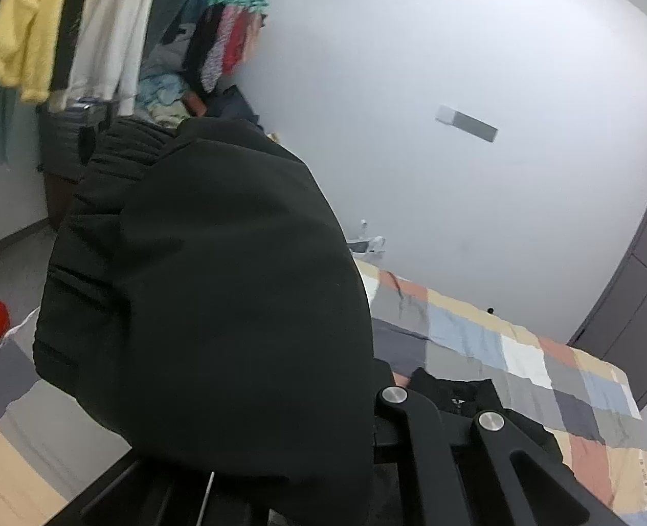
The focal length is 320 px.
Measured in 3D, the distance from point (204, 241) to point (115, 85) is 109.1 cm.
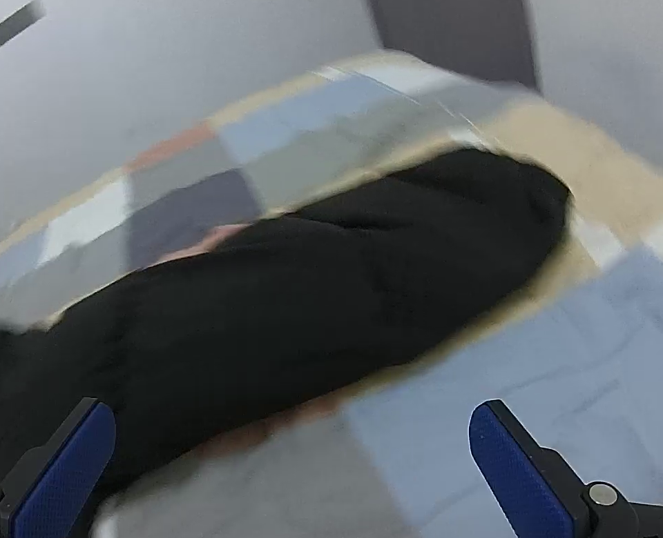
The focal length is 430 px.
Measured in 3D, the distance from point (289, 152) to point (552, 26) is 80.7 cm.
